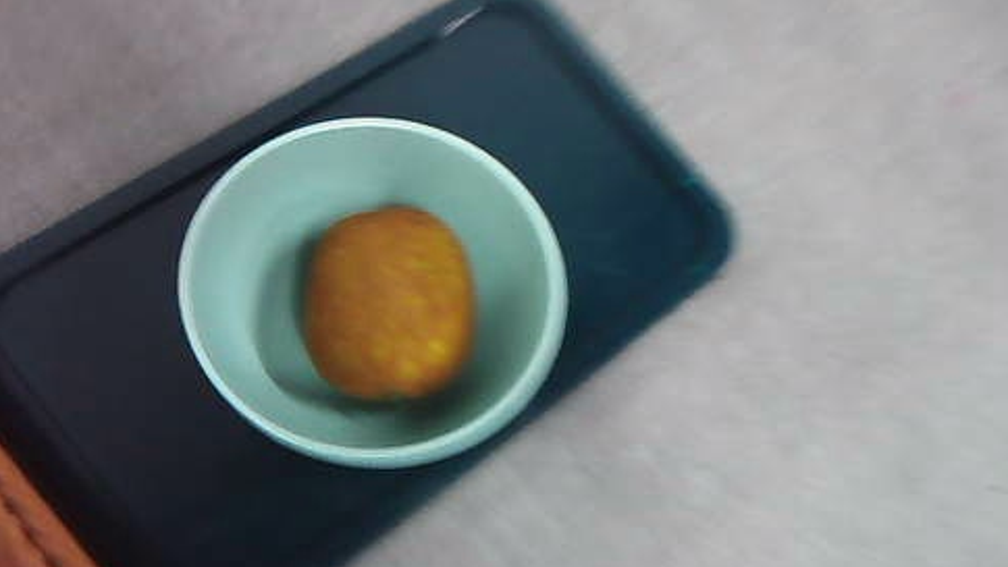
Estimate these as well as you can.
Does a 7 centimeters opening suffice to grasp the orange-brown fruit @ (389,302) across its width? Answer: Yes.
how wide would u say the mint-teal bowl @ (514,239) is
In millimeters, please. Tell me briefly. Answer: The breadth of the mint-teal bowl @ (514,239) is about 124 millimeters.
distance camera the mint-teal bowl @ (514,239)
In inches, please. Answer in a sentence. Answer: Along the camera's viewing axis, the mint-teal bowl @ (514,239) is 13.5 inches out.
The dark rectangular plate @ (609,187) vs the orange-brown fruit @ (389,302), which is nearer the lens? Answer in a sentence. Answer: For the dark rectangular plate @ (609,187) versus the orange-brown fruit @ (389,302), closer to the camera is the orange-brown fruit.
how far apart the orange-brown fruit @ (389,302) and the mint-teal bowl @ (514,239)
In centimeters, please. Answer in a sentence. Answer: The actual distance between the orange-brown fruit @ (389,302) and the mint-teal bowl @ (514,239) is close to 5.1 centimeters.
